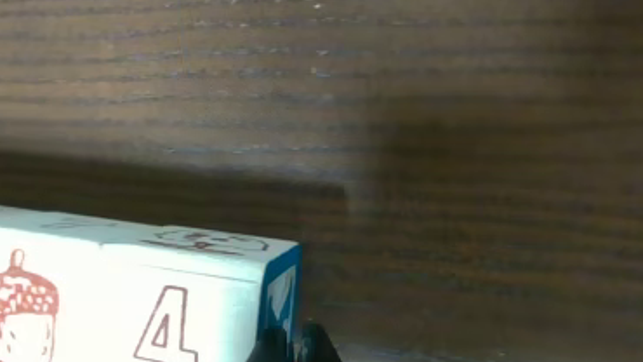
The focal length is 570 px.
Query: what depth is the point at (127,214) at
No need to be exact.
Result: 128 mm
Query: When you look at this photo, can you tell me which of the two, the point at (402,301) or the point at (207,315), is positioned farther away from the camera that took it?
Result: the point at (402,301)
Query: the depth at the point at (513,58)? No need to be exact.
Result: 114 mm
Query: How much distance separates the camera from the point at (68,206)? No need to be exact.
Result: 131 mm
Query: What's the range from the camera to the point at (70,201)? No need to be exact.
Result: 130 mm
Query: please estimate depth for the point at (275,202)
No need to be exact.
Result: 122 mm
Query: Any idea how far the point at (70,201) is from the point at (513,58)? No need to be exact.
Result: 103 mm
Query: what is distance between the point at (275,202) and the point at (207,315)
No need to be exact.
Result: 35 mm
